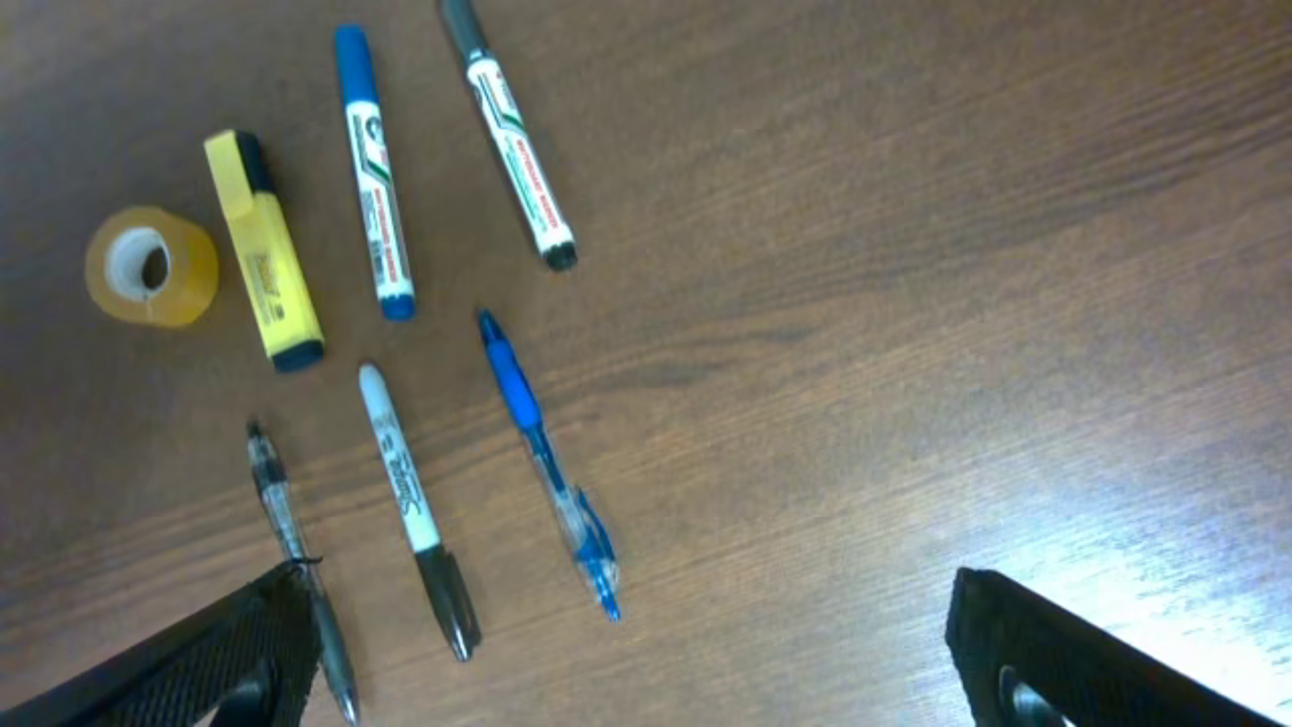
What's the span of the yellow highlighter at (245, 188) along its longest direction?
Around 4.7 inches, longest side.
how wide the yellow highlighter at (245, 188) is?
Around 0.9 inches across.
